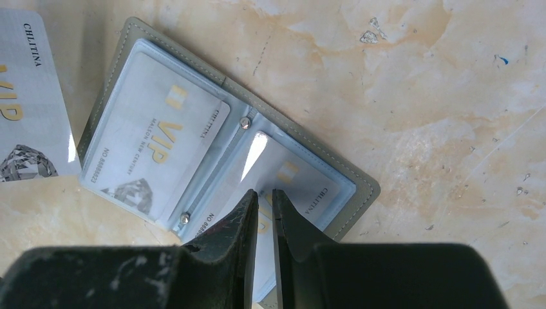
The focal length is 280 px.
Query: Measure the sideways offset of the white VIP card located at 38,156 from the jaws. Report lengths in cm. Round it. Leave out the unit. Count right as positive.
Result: -12
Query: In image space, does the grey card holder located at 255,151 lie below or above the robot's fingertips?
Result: Above
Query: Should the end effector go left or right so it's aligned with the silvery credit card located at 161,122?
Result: left
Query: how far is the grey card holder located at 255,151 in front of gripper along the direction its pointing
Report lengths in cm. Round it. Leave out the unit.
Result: 2
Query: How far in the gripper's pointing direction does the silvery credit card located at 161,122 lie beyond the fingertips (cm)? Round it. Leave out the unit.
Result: 3
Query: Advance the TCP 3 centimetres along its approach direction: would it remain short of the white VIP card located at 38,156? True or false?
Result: False
